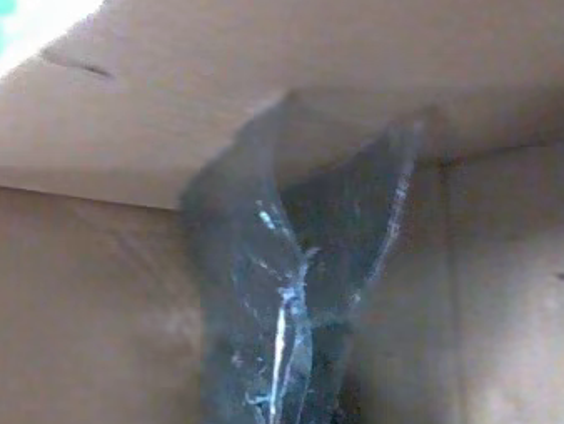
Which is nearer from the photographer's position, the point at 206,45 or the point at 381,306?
the point at 206,45

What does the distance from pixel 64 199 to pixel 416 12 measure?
0.17 m

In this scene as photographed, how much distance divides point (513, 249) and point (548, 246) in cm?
1.2

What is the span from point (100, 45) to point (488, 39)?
3.55 inches

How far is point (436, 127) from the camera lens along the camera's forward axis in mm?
213

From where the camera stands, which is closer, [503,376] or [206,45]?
[206,45]

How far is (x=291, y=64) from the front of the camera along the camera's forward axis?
0.16 meters

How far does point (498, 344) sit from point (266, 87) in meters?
0.13

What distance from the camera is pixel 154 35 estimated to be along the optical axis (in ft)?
0.48

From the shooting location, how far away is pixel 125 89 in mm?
172

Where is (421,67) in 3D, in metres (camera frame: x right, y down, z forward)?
(0.035, -0.037, 0.169)

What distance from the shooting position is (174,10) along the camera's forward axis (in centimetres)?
13.7

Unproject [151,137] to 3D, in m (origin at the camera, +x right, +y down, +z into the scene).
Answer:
(-0.042, -0.024, 0.208)

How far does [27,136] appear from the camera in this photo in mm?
201

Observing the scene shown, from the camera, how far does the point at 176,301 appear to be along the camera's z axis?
298mm

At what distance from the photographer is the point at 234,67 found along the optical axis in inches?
6.44

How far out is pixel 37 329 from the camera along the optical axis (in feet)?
0.80

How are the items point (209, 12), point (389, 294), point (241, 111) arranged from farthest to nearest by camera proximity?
point (389, 294)
point (241, 111)
point (209, 12)

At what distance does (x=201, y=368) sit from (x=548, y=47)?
0.686 ft

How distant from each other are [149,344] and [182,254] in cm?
4.5

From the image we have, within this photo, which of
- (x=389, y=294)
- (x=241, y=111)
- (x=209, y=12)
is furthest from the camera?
(x=389, y=294)

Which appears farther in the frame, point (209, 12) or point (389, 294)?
point (389, 294)

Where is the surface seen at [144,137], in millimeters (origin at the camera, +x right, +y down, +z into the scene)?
(-44, -24, 207)
